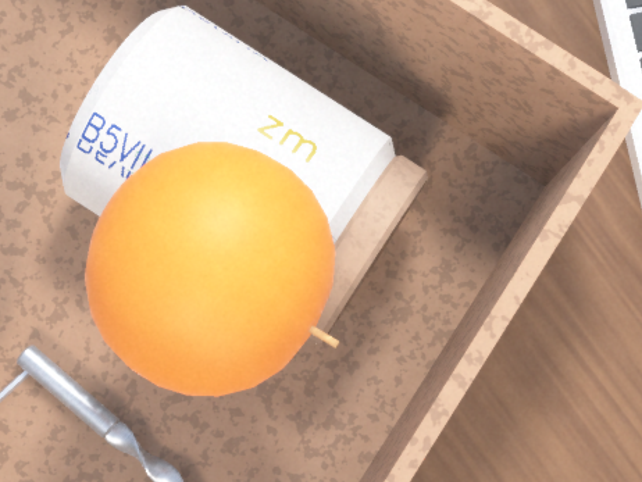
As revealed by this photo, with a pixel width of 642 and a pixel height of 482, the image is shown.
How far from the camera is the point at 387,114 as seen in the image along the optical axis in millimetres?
599

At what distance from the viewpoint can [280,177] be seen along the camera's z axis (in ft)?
1.48

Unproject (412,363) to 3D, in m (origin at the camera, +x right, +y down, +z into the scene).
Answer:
(0.037, 0.050, 0.580)

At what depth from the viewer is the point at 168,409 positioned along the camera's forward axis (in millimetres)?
571

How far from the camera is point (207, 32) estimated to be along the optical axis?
52.8 cm

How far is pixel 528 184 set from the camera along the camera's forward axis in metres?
0.60

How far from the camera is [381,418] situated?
1.887 feet

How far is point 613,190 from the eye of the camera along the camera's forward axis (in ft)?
1.97

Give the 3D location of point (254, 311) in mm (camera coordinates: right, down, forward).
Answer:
(-20, 21, 433)

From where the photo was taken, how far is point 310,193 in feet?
1.51

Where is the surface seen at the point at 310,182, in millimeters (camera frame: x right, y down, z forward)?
(-4, -20, 505)

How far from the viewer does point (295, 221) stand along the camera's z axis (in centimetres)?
44.2
